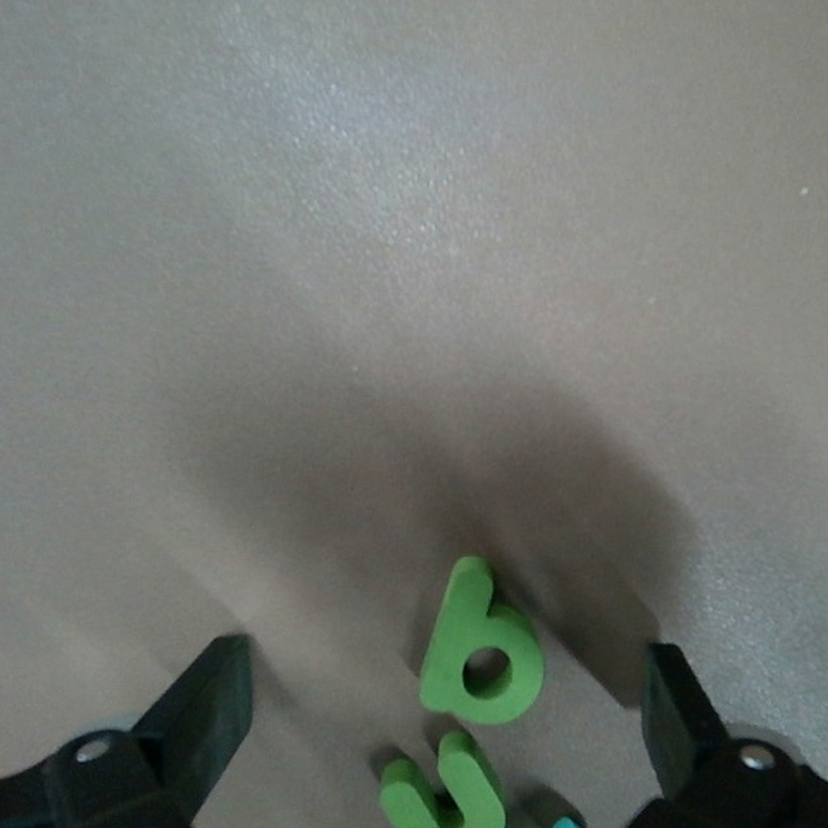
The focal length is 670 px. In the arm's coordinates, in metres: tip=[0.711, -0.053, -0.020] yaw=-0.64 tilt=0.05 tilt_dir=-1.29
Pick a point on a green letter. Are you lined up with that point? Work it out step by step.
Green letter: at (480, 647)
Going straight down, the gripper lands at: (448, 674)
Error right in the picture ≈ 0.008 m
Error up in the picture ≈ 0.015 m
Picture right, in the arm's axes = (cos(yaw), sin(yaw)) = (cos(-0.64), sin(-0.64)) = (0.802, -0.597)
Picture up, in the arm's axes = (-sin(yaw), cos(yaw)) = (0.597, 0.802)
Move = error right × picture right + error up × picture up = 0.008 × (0.802, -0.597) + 0.015 × (0.597, 0.802) = (0.015, 0.007) m
Goal = tip + move = (0.711, -0.053) + (0.015, 0.007) = (0.726, -0.046) m
Distance to move = √(0.015² + 0.007²) = 0.017 m
Lined up (within 0.02 m)? 0.017 < 0.02, so yes
